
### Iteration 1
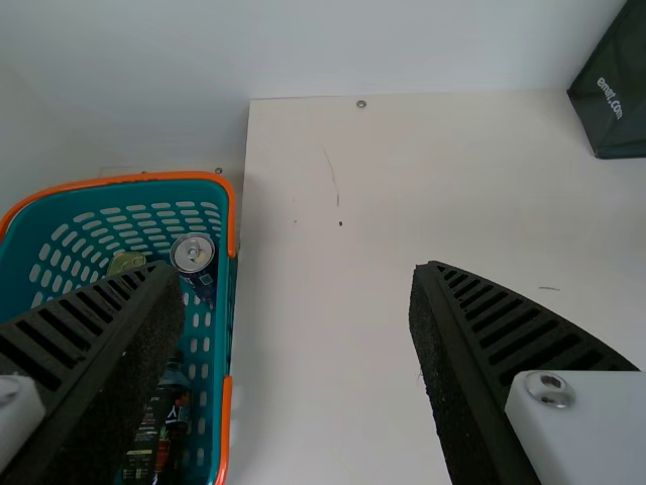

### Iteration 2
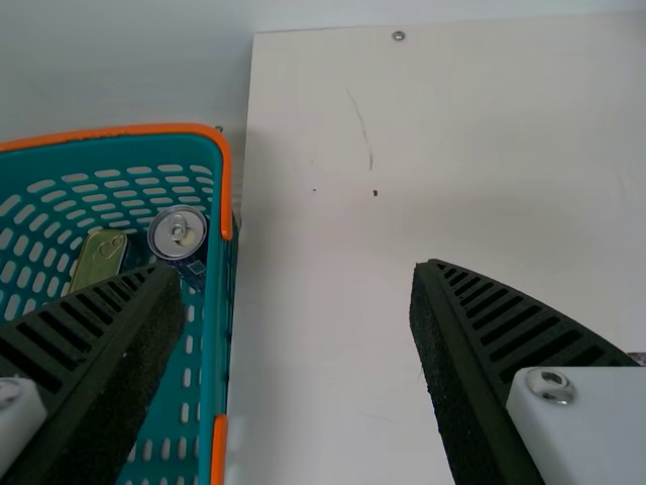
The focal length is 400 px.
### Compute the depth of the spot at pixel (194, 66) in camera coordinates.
About 50.4cm

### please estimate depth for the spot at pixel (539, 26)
About 44.4cm

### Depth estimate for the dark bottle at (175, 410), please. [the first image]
About 47.8cm

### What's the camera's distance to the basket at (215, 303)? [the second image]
About 27.4cm

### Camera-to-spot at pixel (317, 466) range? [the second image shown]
About 28.8cm

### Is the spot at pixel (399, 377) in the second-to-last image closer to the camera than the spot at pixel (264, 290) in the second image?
No

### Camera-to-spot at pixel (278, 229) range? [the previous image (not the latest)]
About 49.9cm

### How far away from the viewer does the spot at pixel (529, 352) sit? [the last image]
About 7.9cm

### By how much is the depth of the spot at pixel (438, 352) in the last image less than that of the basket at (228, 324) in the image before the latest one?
32.9cm

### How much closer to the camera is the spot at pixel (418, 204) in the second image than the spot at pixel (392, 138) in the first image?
19.3cm

